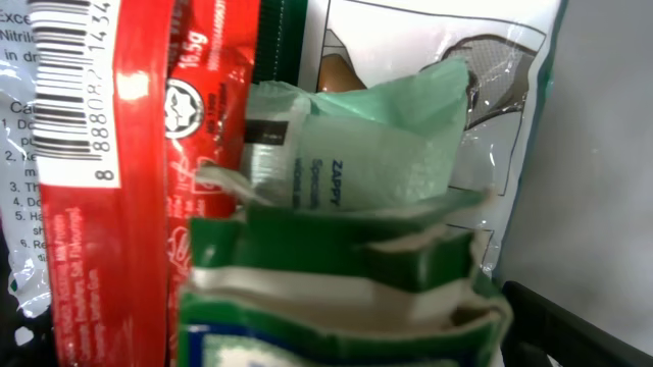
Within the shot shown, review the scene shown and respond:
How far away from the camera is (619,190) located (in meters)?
0.089

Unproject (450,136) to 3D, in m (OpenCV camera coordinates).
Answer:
(0.023, -0.009, 0.061)

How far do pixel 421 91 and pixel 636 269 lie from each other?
0.088 m

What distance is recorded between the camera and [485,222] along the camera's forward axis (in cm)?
8.0

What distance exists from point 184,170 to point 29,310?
0.234 feet

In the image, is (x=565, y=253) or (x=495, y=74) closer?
(x=495, y=74)

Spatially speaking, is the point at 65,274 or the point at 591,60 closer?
the point at 65,274

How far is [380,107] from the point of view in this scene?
62 mm

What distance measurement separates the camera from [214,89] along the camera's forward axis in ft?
0.161

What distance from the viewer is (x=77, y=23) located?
46 millimetres

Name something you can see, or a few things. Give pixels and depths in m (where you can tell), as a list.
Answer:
- pale green sachet [388,153]: 0.058 m
- green-and-white carton [337,296]

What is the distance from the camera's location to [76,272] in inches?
2.07

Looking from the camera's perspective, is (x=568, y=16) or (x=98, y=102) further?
(x=568, y=16)

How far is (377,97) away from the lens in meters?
0.063

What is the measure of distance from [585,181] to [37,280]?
0.144 m

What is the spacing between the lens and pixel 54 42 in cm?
4.6

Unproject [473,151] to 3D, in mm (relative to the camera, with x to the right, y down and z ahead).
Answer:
(33, -7, 75)
